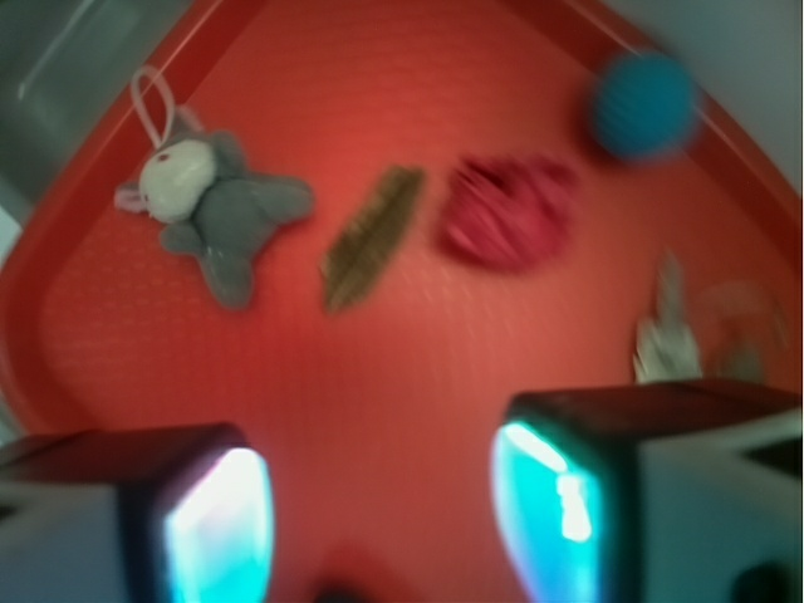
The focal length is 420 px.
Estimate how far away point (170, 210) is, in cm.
13.8
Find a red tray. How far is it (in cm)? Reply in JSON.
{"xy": [372, 405], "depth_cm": 17.7}
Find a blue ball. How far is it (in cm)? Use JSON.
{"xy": [646, 99], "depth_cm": 14.6}
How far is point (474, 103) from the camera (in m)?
0.175
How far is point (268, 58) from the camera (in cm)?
17.7
